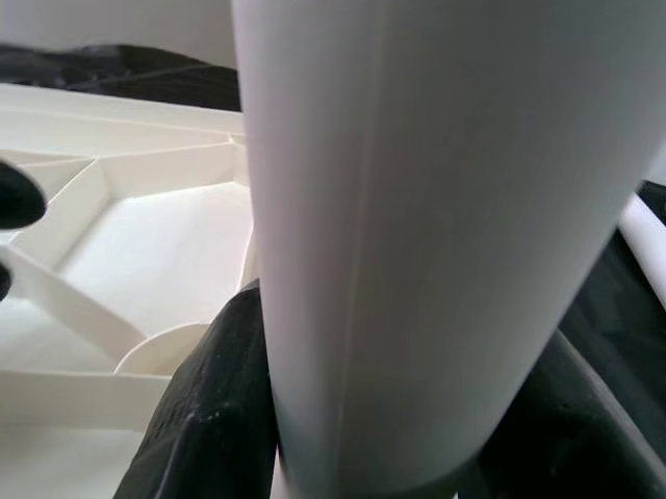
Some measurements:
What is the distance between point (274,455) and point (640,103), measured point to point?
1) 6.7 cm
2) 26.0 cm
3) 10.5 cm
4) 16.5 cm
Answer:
1
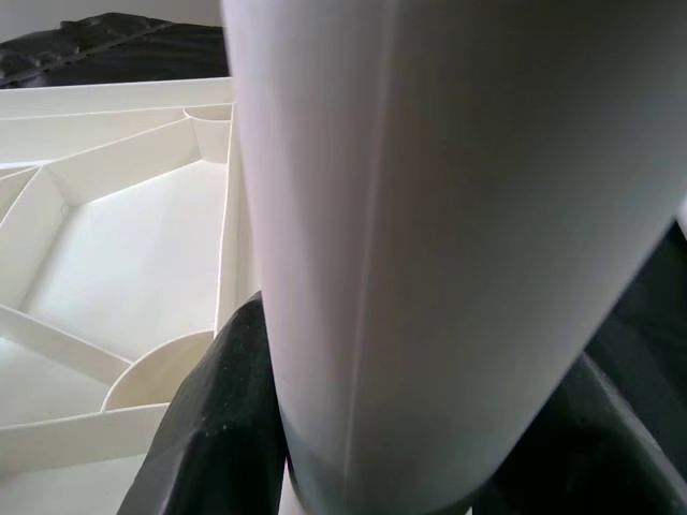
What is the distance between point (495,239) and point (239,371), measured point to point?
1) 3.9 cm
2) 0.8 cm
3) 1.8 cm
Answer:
1
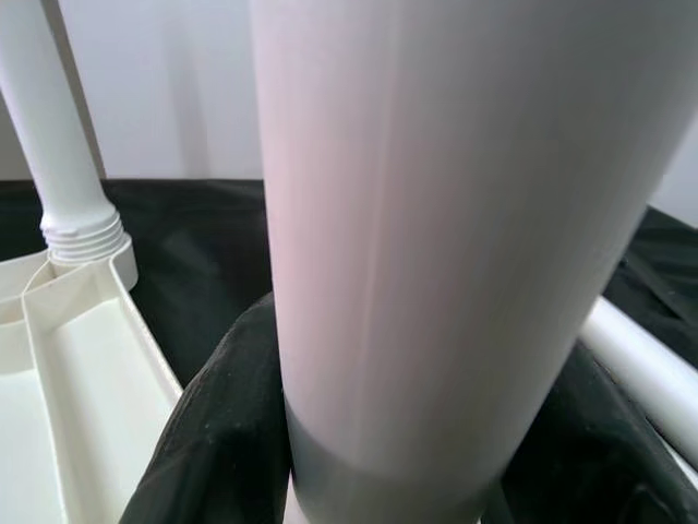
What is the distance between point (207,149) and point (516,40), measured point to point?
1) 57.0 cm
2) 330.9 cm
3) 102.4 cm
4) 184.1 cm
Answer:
1
